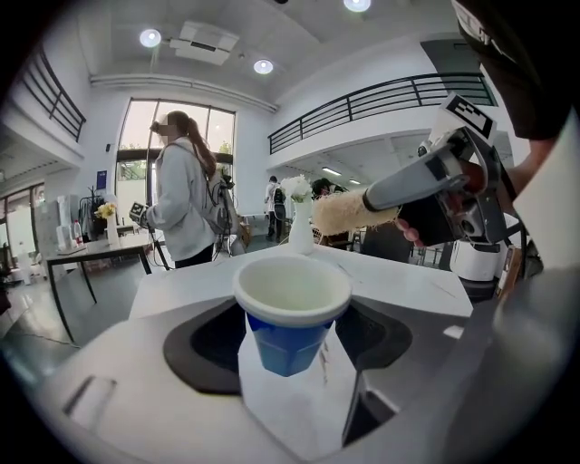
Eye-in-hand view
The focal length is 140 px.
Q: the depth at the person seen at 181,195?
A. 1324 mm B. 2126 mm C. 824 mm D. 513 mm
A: D
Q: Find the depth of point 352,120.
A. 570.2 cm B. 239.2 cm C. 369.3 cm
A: B
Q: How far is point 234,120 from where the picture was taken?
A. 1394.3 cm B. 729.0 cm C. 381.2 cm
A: C
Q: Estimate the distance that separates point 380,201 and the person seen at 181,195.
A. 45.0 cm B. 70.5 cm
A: B
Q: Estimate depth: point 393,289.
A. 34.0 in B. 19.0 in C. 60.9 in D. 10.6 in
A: D
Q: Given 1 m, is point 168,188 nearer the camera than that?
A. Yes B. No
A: A
